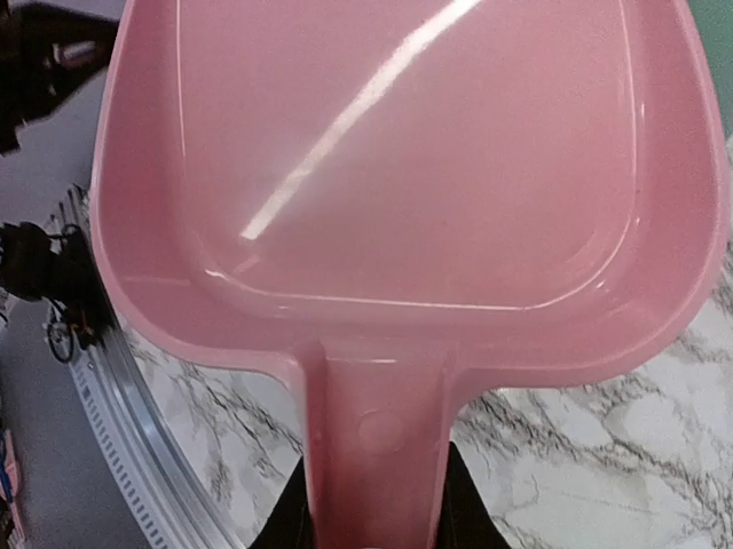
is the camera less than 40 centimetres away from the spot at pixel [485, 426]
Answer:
Yes
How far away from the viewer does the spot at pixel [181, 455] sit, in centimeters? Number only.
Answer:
34.7
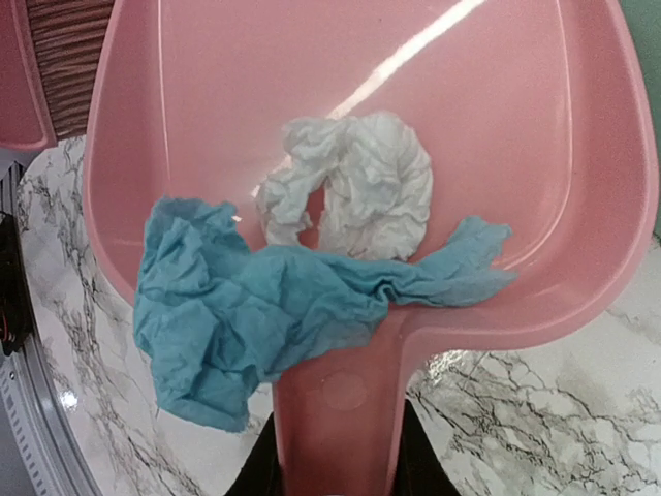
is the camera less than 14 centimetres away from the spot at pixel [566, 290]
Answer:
Yes
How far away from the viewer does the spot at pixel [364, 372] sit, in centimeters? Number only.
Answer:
6.5
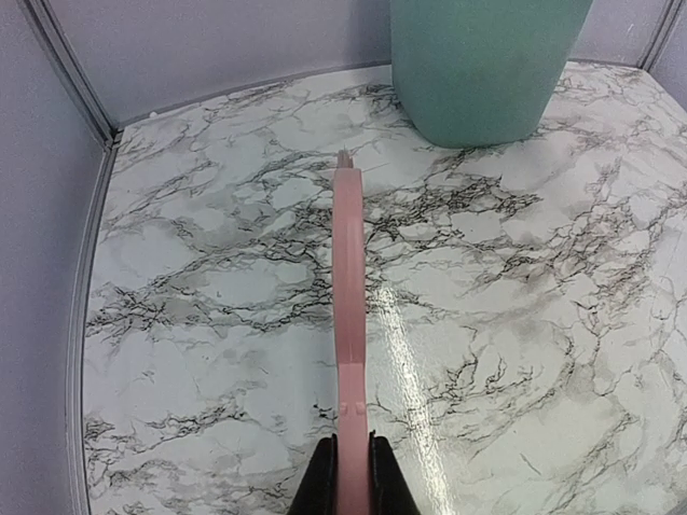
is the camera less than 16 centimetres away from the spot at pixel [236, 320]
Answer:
No
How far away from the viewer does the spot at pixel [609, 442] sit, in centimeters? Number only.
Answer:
24.4
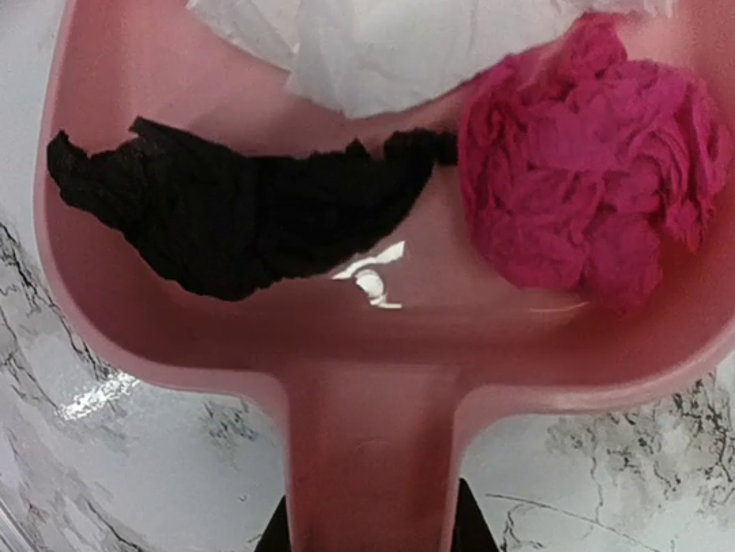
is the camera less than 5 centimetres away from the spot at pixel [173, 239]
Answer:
No
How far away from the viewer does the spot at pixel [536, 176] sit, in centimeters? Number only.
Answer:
7.0
